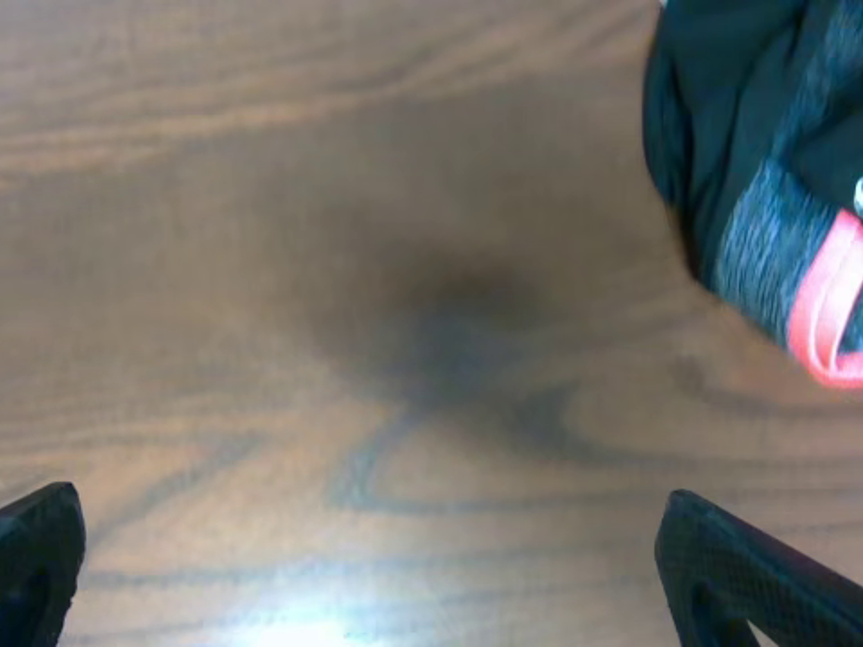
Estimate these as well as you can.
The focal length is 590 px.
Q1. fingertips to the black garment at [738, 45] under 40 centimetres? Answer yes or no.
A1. yes

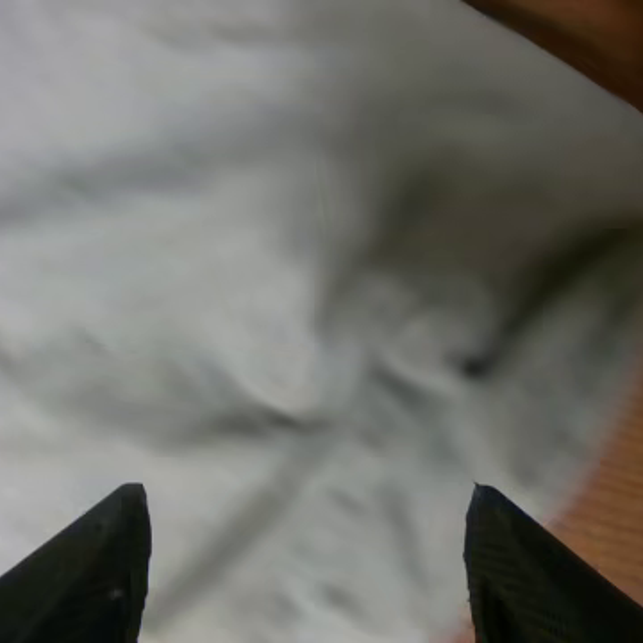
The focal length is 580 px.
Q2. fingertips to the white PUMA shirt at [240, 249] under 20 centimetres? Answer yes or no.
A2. yes

